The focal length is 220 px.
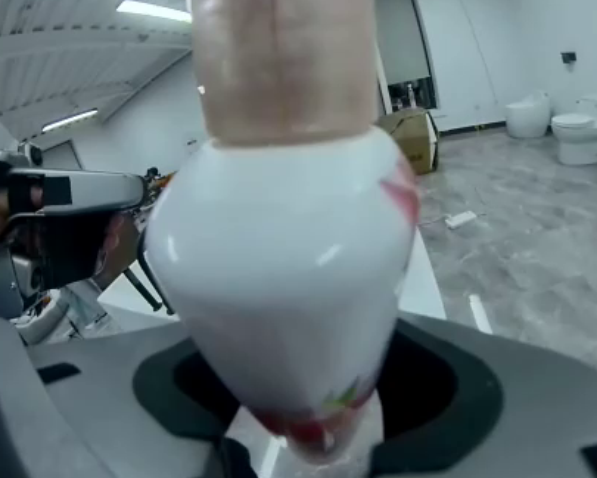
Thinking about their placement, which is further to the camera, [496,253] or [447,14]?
[447,14]

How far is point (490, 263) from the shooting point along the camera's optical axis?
101.4 centimetres

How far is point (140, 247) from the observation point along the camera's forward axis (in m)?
0.627

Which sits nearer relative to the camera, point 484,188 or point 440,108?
point 484,188

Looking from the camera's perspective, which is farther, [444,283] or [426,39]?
[426,39]

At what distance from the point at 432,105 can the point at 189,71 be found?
451.9 centimetres

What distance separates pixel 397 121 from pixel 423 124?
0.897 ft

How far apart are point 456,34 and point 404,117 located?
2.104 meters

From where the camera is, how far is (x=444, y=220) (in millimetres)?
1436

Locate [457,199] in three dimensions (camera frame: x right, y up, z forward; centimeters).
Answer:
(130.6, 28.4, 155.4)

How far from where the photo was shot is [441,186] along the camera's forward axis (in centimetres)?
178.9

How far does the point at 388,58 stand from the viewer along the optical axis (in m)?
2.583

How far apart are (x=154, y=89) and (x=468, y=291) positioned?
19.524ft

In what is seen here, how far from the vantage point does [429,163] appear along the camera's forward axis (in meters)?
1.978

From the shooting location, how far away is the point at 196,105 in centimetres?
376.9

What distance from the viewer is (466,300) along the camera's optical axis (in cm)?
93.7

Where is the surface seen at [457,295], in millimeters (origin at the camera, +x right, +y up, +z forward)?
(795, -315, 979)
